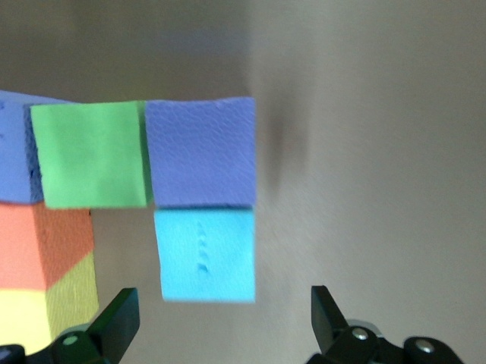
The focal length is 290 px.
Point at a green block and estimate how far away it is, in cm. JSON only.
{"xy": [92, 144], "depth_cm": 15.8}
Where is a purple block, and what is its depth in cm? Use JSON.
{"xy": [201, 140], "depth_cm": 15.6}
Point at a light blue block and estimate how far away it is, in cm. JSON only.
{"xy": [206, 244], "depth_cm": 17.4}
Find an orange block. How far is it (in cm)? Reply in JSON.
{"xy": [44, 242], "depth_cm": 18.2}
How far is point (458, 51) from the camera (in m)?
0.200
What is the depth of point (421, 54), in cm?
20.1
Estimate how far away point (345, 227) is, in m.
0.234
